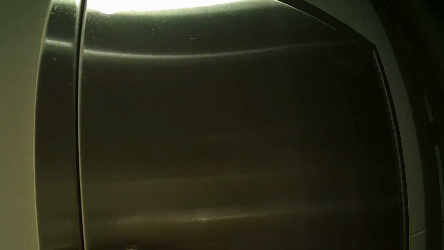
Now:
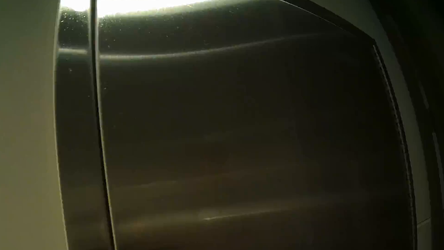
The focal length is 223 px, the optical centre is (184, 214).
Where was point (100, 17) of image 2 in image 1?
[89, 10]
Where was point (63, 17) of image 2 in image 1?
[53, 9]
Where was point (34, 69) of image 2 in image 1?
[22, 58]
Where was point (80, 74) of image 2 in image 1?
[63, 63]
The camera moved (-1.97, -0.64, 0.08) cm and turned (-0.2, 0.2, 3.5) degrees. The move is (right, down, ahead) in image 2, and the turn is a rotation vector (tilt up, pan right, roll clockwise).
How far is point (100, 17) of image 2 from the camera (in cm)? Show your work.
Same point in image 1: (89, 10)
Lens distortion: too large to triangulate
Estimated depth: about 13.0 cm
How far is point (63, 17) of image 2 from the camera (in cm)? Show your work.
Same point in image 1: (53, 9)
Lens distortion: too large to triangulate
Estimated depth: about 12.2 cm
